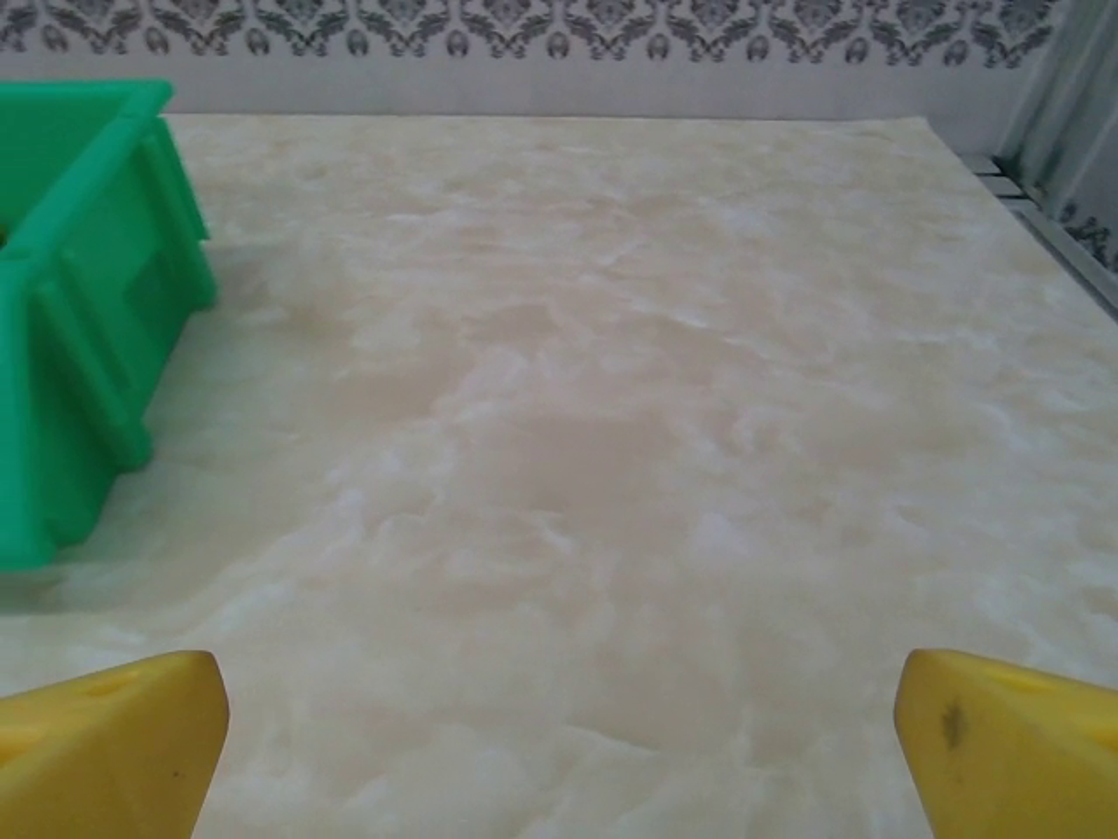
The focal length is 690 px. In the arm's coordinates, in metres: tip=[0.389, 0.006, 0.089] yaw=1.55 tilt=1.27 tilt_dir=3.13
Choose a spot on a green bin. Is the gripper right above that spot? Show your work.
Green bin: pixel (107, 275)
Spot straight below the gripper: below the picture
Error right in the picture ≈ -0.137 m
Error up in the picture ≈ 0.137 m
Picture right, in the arm's axes = (cos(yaw), sin(yaw)) = (cos(1.55), sin(1.55)) = (0.021, 1.000)
Picture up, in the arm's axes = (-sin(yaw), cos(yaw)) = (-1.000, 0.021)
Move = error right × picture right + error up × picture up = -0.137 × (0.021, 1.000) + 0.137 × (-1.000, 0.021) = (-0.140, -0.134) m
Target = tip + move = (0.389, 0.006) + (-0.140, -0.134) = (0.249, -0.128) m
Distance to move = √((-0.140)² + (-0.134)²) = 0.194 m
Lined up (within 0.02 m)? 0.194 ≥ 0.02, so no
